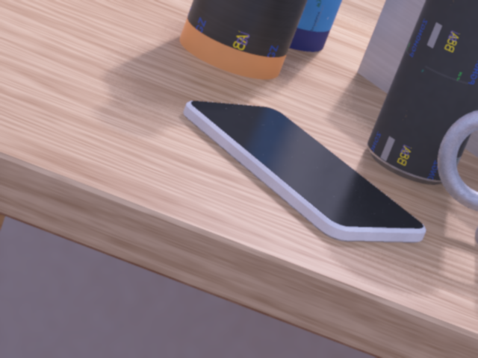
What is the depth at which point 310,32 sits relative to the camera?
115.9 centimetres

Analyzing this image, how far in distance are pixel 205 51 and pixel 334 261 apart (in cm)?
25.7

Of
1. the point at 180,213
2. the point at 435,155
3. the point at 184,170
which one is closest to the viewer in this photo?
the point at 180,213

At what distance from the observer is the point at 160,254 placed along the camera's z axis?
83.1 cm

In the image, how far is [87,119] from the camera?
0.906 meters

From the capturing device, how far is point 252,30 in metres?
1.056

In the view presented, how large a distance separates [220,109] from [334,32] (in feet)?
0.938

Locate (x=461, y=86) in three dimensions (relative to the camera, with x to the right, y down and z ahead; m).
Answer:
(0.124, -0.051, 0.974)

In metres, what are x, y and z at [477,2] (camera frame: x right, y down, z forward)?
(0.130, -0.096, 0.956)

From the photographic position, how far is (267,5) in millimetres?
1051

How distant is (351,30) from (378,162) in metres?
0.269

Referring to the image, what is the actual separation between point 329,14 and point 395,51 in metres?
0.055

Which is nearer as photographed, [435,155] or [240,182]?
[240,182]

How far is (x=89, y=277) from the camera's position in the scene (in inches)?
71.68

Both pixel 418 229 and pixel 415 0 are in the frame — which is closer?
pixel 418 229

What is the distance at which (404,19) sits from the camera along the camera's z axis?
3.715 ft

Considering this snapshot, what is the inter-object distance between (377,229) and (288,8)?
0.719 ft

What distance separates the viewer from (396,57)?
1.137 m

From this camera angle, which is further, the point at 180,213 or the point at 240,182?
the point at 240,182

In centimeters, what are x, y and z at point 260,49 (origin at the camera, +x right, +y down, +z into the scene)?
(1.3, -7.8, 106.2)

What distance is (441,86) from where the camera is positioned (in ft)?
3.196

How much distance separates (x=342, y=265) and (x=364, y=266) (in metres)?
0.015

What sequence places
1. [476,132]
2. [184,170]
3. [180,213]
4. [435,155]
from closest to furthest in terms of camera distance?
[180,213]
[184,170]
[435,155]
[476,132]
